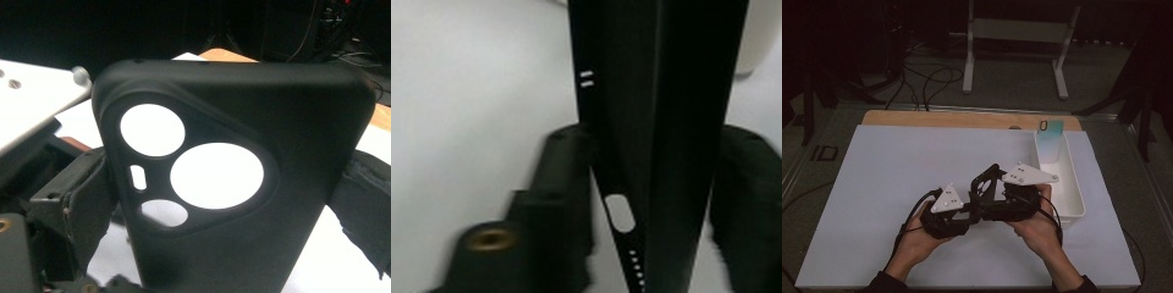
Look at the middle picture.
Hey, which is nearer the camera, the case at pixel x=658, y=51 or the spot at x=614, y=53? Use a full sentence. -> Comparing the case at pixel x=658, y=51 with the spot at x=614, y=53, the nearer to the camera is the case at pixel x=658, y=51.
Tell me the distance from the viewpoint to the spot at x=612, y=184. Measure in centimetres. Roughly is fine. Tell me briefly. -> The spot at x=612, y=184 sits 14 cm from the camera.
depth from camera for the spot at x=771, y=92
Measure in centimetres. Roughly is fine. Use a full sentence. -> Along the camera's viewing axis, the spot at x=771, y=92 is 29 cm out.
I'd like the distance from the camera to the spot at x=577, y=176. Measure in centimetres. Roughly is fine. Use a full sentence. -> Along the camera's viewing axis, the spot at x=577, y=176 is 9 cm out.
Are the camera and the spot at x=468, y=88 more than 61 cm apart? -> No
